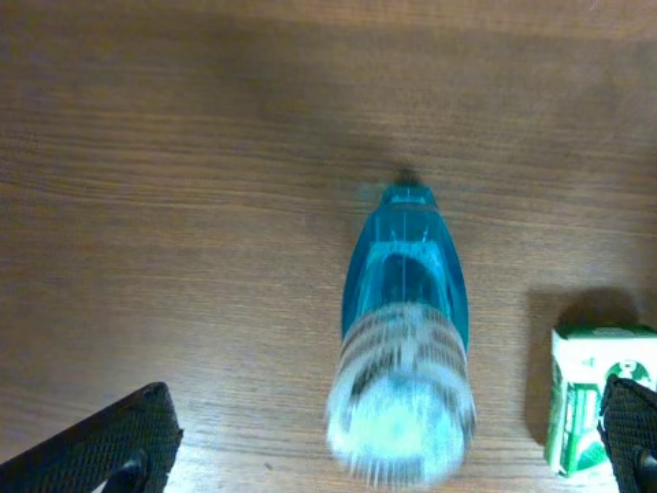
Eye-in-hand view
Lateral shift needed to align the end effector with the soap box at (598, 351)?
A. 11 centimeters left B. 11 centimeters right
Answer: B
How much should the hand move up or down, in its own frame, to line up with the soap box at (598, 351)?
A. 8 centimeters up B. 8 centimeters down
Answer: B
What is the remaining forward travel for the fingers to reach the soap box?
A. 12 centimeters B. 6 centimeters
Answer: A
